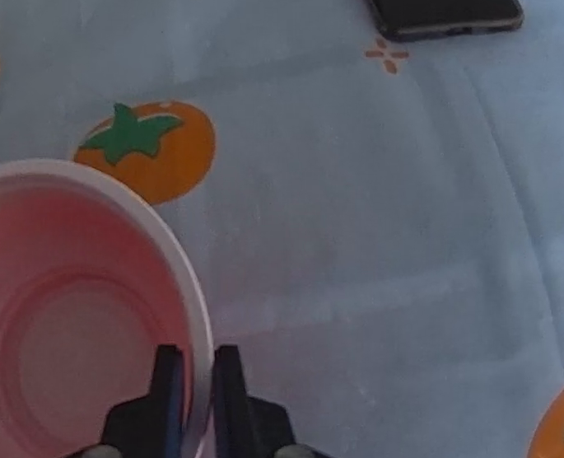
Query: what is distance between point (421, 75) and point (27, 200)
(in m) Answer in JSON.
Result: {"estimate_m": 0.164}
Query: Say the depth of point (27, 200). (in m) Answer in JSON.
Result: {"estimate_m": 0.135}
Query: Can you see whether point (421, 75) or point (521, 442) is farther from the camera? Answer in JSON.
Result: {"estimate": "point (421, 75)"}
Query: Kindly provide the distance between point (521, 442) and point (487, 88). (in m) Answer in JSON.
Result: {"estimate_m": 0.141}
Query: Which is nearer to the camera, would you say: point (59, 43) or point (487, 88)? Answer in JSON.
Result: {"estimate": "point (487, 88)"}
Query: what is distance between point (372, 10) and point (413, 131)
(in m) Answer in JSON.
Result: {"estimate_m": 0.071}
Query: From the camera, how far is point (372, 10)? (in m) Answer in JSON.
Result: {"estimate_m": 0.223}
